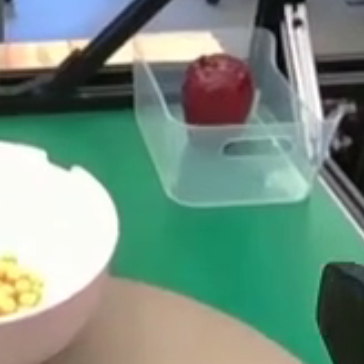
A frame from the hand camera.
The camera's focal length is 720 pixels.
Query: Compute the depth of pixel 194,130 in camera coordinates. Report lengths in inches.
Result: About 22.9 inches.
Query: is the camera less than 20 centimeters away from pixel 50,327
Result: Nope
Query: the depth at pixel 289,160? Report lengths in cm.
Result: Looks like 63.0 centimeters.
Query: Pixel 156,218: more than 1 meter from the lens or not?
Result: Nope
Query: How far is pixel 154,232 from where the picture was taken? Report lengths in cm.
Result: Maybe 59.7 centimeters.
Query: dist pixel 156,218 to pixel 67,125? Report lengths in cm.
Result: Estimated: 17.0 centimeters.
